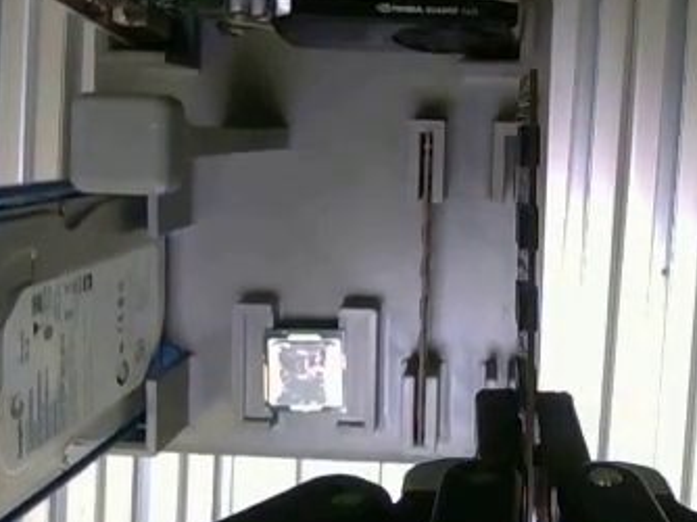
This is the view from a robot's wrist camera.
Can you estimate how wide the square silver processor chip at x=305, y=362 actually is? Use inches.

around 1.3 inches

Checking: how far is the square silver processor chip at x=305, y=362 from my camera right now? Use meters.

around 0.366 meters

